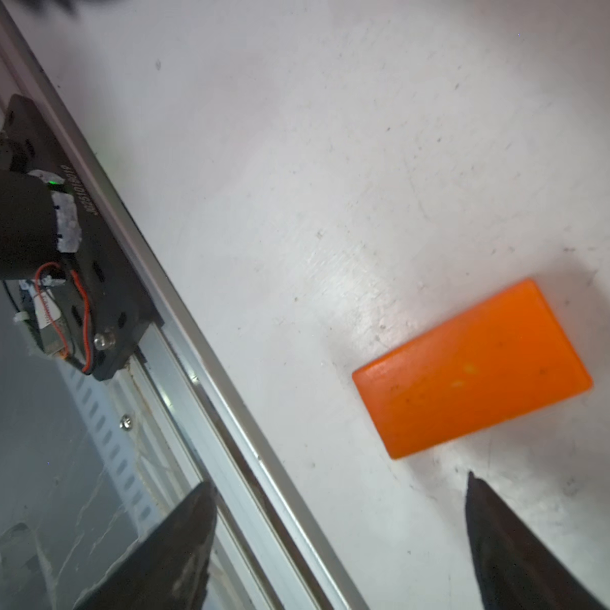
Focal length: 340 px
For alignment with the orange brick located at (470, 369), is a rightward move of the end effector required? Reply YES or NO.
YES.
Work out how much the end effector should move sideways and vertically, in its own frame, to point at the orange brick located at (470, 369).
1.4 inches to the right, then 1.0 inches up.
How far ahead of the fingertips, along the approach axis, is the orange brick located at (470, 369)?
~0.8 inches.
